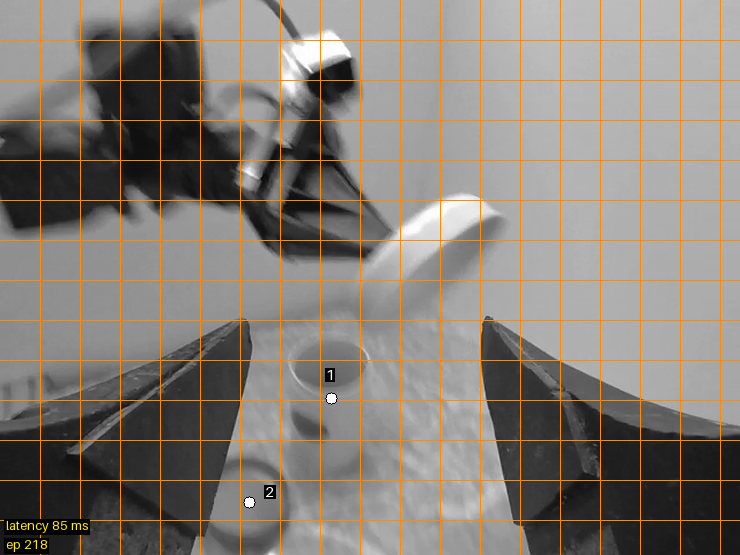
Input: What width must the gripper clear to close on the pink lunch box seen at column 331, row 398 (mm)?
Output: Approximately 96 millimeters.
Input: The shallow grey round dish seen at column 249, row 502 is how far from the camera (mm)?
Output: Approximately 574 millimeters.
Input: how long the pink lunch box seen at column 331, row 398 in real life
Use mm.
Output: Approximately 185 millimeters.
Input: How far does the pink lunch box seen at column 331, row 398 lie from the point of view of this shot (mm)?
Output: Approximately 545 millimeters.
